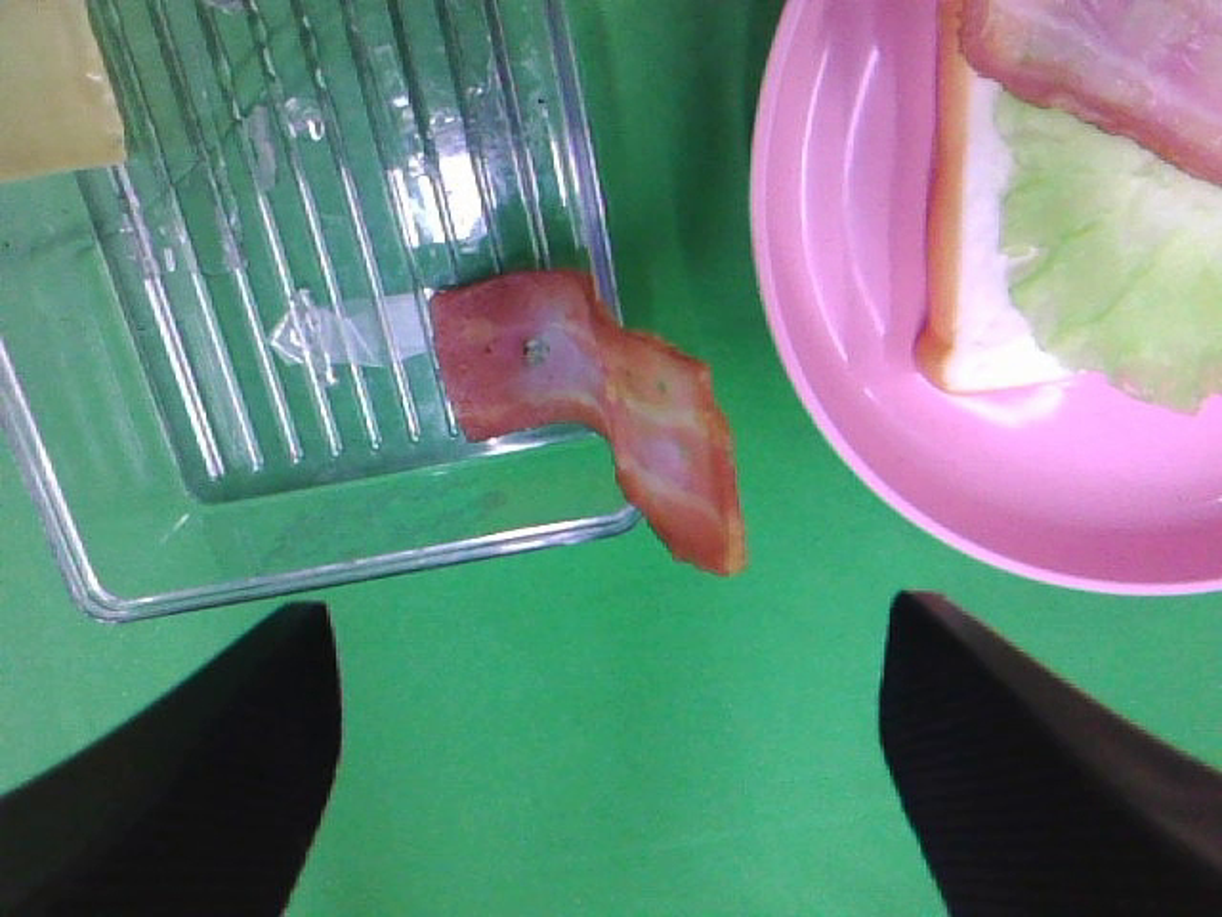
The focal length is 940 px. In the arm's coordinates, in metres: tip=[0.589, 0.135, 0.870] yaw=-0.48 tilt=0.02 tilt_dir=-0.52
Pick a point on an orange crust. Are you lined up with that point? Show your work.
Orange crust: pixel (936, 342)
Where the gripper would land: (591, 405)
Error right in the picture ~ 0.084 m
Error up in the picture ~ 0.009 m
Picture right, in the arm's axes = (cos(yaw), sin(yaw)) = (cos(-0.48), sin(-0.48)) = (0.887, -0.462)
Picture up, in the arm's axes = (-sin(yaw), cos(yaw)) = (0.462, 0.887)
Move = error right * picture right + error up * picture up = 0.084 * (0.887, -0.462) + 0.009 * (0.462, 0.887) = (0.079, -0.031) m
Target = tip + move = (0.589, 0.135) + (0.079, -0.031) = (0.668, 0.104) m
Length of the move = sqrt(0.079**2 + (-0.031)**2) = 0.085 m
Lined up (within 0.02 m)? 0.085 >= 0.02, so no
